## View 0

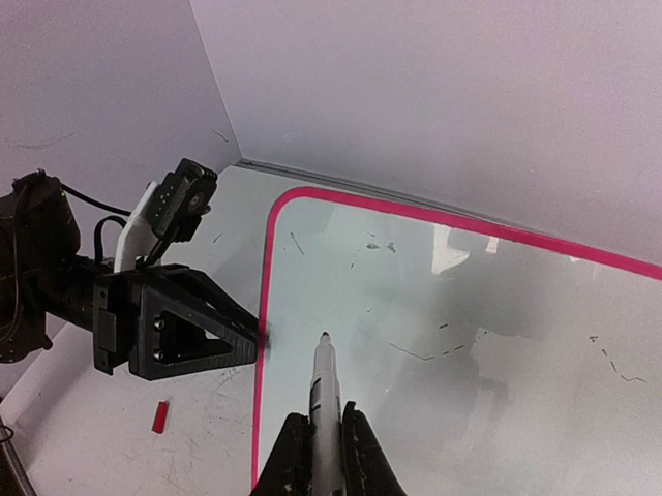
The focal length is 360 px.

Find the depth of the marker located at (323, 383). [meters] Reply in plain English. The marker located at (323, 383) appears at a camera distance of 0.111 m.
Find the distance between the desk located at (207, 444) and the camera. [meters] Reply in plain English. Measured from the camera, the desk located at (207, 444) is 0.349 m away.
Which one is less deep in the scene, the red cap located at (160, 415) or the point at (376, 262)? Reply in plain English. Weighing the red cap located at (160, 415) against the point at (376, 262) for camera distance, the nearer is the point at (376, 262).
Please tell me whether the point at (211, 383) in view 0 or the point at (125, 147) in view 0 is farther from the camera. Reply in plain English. Measured from the camera, the farther of the point at (211, 383) in view 0 and the point at (125, 147) in view 0 is the point at (125, 147) in view 0.
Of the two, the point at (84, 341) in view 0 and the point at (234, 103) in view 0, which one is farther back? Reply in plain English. Comparing how far the point at (84, 341) in view 0 and the point at (234, 103) in view 0 are from the camera, the farther is the point at (234, 103) in view 0.
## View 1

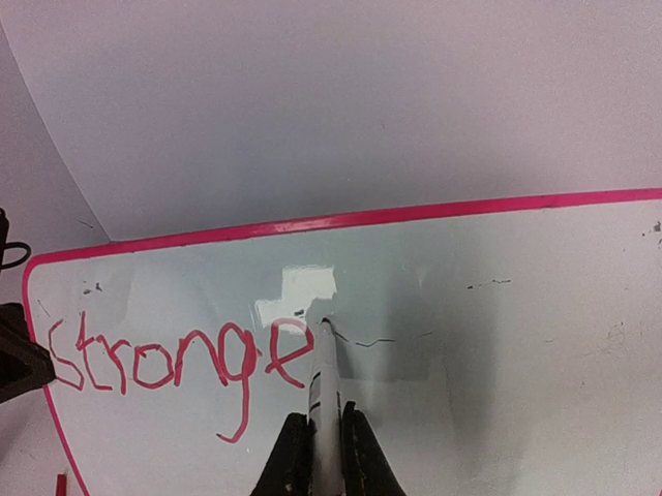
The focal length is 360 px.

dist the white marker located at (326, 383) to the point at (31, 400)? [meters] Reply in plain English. Measured in 3D, the distance from the white marker located at (326, 383) to the point at (31, 400) is 0.623 m.
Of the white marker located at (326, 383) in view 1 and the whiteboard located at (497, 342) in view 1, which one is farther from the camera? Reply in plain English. Comparing how far the whiteboard located at (497, 342) in view 1 and the white marker located at (326, 383) in view 1 are from the camera, the farther is the whiteboard.
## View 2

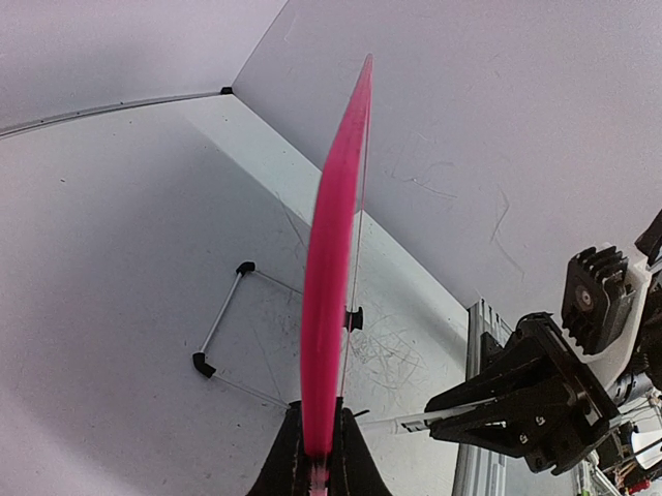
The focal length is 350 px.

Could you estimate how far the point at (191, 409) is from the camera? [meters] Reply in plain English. The camera sees the point at (191, 409) at a depth of 0.262 m.
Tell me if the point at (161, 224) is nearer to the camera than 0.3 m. No.
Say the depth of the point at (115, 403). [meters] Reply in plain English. As far as I can tell, the point at (115, 403) is 0.223 m from the camera.
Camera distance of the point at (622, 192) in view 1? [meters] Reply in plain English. Looking through the camera, the point at (622, 192) in view 1 is about 0.125 m away.
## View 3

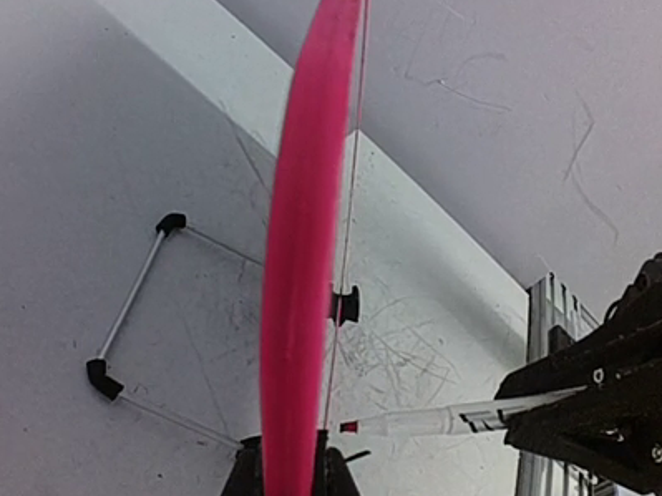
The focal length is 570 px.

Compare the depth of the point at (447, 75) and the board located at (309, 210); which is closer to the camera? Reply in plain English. Of the board located at (309, 210) and the point at (447, 75), the one nearer the lens is the board located at (309, 210).
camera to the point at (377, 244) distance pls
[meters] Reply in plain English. Along the camera's viewing axis, the point at (377, 244) is 0.572 m out.
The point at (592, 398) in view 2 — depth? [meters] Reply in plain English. The point at (592, 398) in view 2 lies at roughly 0.151 m from the camera.
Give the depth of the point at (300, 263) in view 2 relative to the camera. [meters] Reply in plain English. Measured from the camera, the point at (300, 263) in view 2 is 0.482 m away.
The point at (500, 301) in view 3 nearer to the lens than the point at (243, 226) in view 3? No.
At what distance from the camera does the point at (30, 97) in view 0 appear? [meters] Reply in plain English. As far as I can tell, the point at (30, 97) in view 0 is 0.385 m from the camera.
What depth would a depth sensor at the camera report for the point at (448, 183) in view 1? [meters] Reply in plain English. The point at (448, 183) in view 1 sits 0.485 m from the camera.
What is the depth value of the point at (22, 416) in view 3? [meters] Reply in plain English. The camera is separated from the point at (22, 416) in view 3 by 0.255 m.
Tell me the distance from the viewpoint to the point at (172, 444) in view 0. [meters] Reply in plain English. The point at (172, 444) in view 0 has a depth from the camera of 0.352 m.
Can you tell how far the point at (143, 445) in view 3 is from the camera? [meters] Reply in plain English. Seen from the camera, the point at (143, 445) in view 3 lies at a depth of 0.295 m.
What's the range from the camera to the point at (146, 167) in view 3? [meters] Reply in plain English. As far as I can tell, the point at (146, 167) in view 3 is 0.422 m from the camera.
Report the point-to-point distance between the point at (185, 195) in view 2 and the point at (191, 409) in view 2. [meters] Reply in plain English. The Euclidean distance from the point at (185, 195) in view 2 to the point at (191, 409) in view 2 measures 0.267 m.
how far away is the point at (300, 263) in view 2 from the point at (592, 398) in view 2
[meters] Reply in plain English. The Euclidean distance from the point at (592, 398) in view 2 to the point at (300, 263) in view 2 measures 0.386 m.
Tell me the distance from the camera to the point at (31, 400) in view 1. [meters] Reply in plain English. The distance from the camera to the point at (31, 400) in view 1 is 0.422 m.
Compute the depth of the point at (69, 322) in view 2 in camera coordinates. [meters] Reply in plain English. Seen from the camera, the point at (69, 322) in view 2 lies at a depth of 0.238 m.
